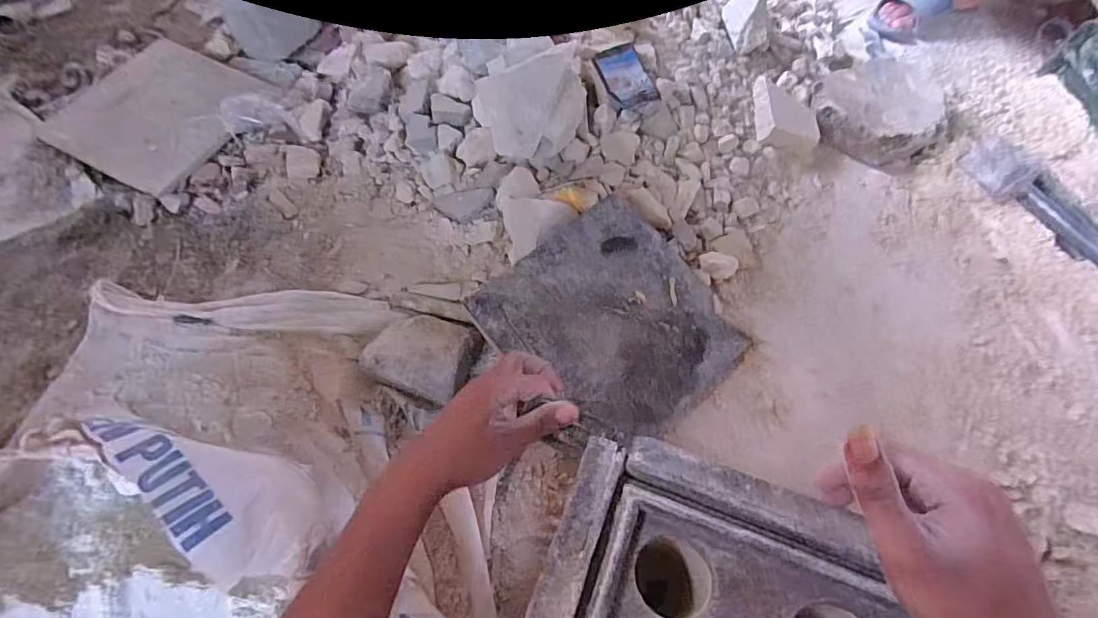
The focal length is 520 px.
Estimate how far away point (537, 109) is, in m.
0.62
